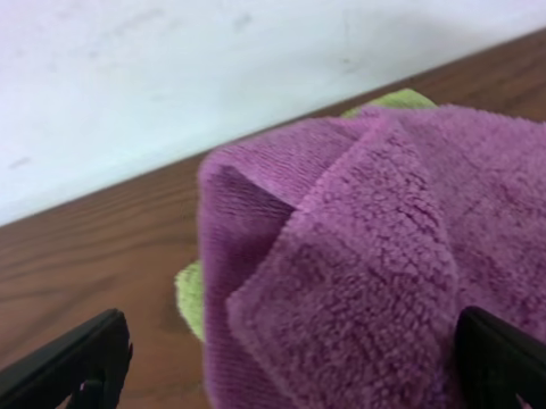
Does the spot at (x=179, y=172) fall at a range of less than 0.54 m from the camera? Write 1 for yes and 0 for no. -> 1
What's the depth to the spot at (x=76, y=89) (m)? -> approx. 0.211 m
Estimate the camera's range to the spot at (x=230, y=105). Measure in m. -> approx. 0.229 m
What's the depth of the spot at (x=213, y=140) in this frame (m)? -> approx. 0.238 m
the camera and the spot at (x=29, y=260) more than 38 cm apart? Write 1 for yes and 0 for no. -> 0
